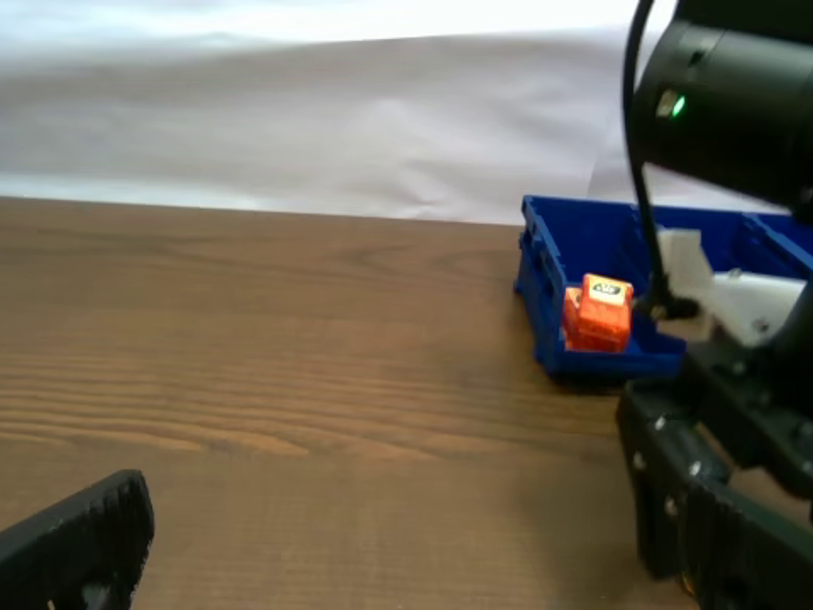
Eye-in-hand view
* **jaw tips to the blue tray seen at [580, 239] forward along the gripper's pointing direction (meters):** 0.406
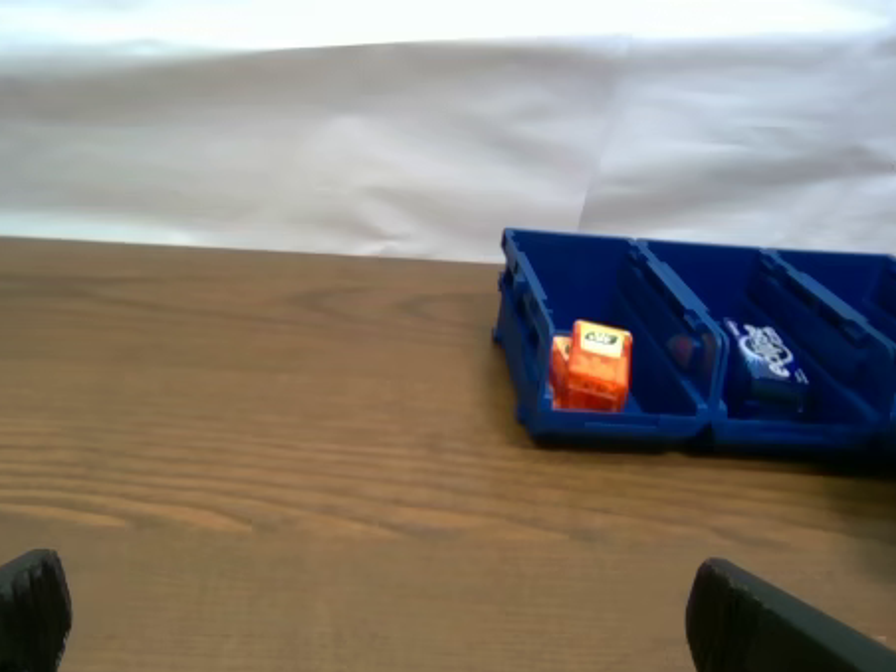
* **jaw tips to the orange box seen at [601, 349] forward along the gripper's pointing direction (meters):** 0.298
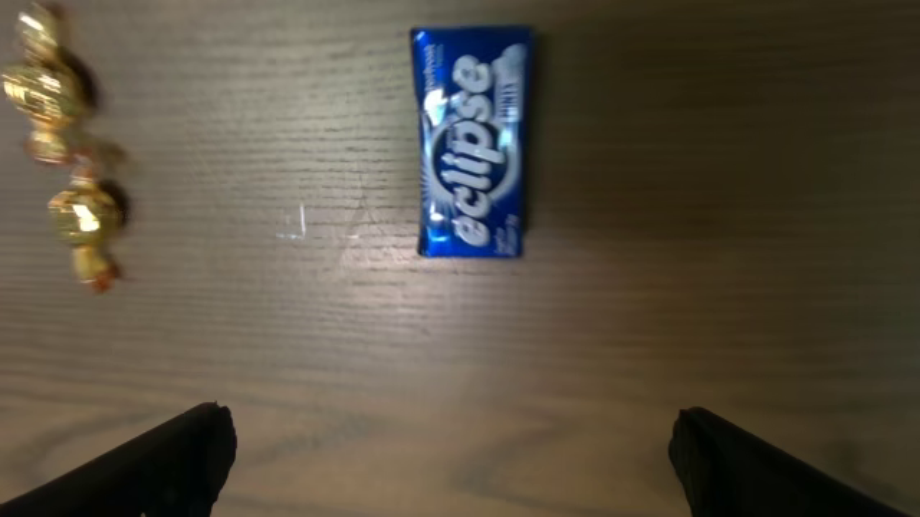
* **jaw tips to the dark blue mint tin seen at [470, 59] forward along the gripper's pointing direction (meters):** 0.085
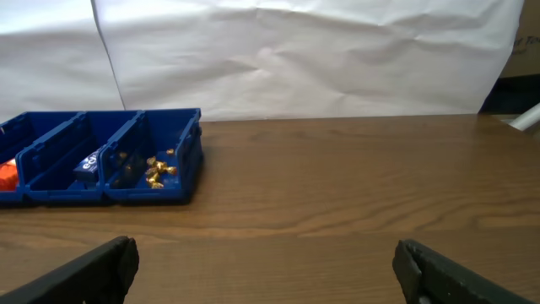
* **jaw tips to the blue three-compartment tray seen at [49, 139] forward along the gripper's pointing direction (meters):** 0.258
